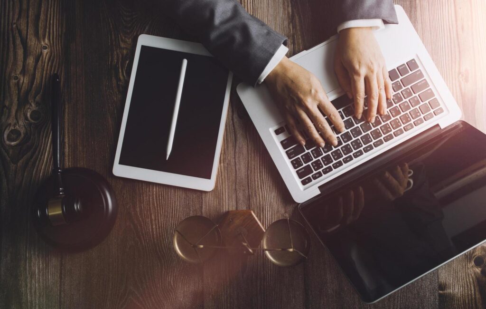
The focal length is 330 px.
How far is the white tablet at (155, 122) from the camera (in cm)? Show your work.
Opposite edges: (186, 41), (162, 184)
Physical size ≈ 32.8 cm
Size in pixels = √((186 - 162)² + (184 - 41)²) = 145 px
Depth = focal length × physical size / size in pixels = 330 × 32.8 / 145 = 74.6 cm
